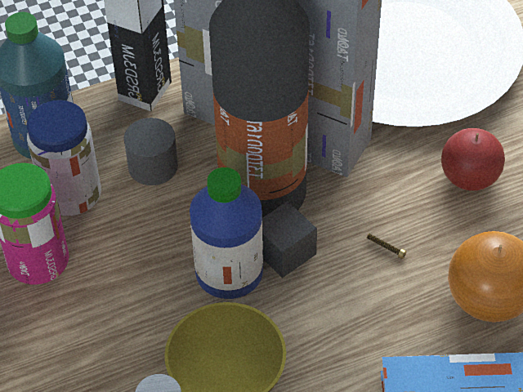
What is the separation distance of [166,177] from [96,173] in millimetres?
76

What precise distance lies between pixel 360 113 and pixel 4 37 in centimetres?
128.3

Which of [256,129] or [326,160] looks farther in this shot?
[326,160]

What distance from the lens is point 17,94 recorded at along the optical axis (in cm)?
128.7

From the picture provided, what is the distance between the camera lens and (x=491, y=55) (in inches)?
56.42

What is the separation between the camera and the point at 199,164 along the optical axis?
1359 millimetres

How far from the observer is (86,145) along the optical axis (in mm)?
1254

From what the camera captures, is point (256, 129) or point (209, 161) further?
point (209, 161)

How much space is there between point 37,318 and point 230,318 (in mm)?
184

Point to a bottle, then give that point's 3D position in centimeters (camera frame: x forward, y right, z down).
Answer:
(29,74), at (127.2, -22.3, -11.7)

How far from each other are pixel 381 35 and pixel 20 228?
1.601 feet

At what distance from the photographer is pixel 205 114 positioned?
1385mm

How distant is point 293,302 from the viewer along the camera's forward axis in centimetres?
125.4

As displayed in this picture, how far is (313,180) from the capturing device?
134.5cm

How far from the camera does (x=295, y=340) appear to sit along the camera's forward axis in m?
1.23

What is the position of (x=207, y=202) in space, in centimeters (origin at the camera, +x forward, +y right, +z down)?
(117.8, -4.8, 0.6)

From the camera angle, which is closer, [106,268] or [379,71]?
[106,268]

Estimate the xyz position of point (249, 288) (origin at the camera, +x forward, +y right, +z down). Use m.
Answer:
(1.256, -0.011, 0.088)

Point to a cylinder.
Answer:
(151,151)
